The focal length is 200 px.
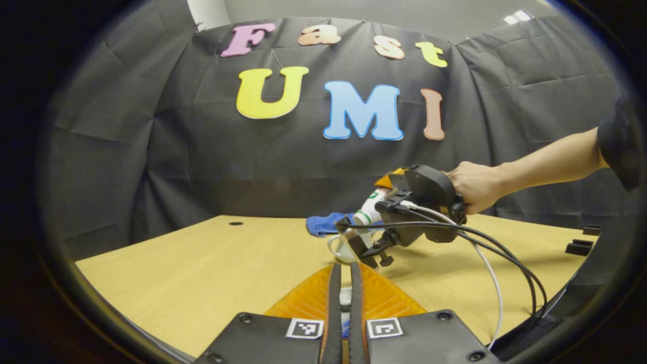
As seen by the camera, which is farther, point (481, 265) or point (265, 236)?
point (265, 236)

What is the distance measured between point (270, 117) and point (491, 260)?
97.2 cm

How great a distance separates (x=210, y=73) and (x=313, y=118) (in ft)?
2.213

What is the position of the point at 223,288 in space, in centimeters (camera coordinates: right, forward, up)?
(-17.8, 26.5, -20.5)

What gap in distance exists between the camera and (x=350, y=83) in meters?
0.862

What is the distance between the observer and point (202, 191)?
841 mm

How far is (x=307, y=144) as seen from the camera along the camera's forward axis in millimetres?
862

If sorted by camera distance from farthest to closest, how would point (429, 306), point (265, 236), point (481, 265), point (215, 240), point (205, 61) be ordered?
point (205, 61)
point (265, 236)
point (215, 240)
point (481, 265)
point (429, 306)

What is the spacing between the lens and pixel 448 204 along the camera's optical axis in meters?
0.231

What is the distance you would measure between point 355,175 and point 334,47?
31.43 inches

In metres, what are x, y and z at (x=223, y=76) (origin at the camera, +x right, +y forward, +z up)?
(-0.540, 0.808, 0.606)

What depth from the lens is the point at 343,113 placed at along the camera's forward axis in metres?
0.862

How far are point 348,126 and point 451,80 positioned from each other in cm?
79.0

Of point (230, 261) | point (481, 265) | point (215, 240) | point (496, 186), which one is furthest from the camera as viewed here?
point (215, 240)

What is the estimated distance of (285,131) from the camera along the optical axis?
852 mm

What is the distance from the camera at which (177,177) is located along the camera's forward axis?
2.672 ft

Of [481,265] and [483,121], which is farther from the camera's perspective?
[483,121]

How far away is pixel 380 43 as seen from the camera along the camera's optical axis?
0.870 meters

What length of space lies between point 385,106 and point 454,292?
0.900 metres

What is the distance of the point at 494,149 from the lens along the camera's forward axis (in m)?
0.773

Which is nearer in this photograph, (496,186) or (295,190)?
(496,186)

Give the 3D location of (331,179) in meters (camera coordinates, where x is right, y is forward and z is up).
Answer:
(0.033, 0.876, 0.012)

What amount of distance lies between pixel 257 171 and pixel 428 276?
778mm
